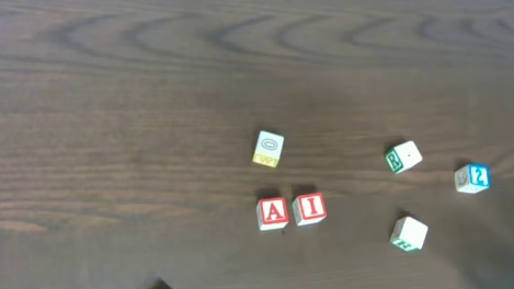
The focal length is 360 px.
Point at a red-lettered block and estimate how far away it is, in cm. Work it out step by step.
Position in the image: (272, 208)
Opposite edges: (270, 198), (275, 228)
Apparent size = √((275 - 270)² + (228 - 198)²) = 30 px
Physical size ≈ 3.5 cm
Depth = focal length × physical size / apparent size = 360 × 3.5 / 30 = 42.0 cm
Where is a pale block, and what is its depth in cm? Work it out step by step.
Position in the image: (408, 237)
Opposite edges: (402, 247), (416, 220)
Apparent size = √((416 - 402)² + (247 - 220)²) = 30 px
Physical size ≈ 3.7 cm
Depth = focal length × physical size / apparent size = 360 × 3.7 / 30 = 44.4 cm
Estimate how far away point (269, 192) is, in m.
0.44
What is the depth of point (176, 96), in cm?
45.5
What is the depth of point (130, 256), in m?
0.39
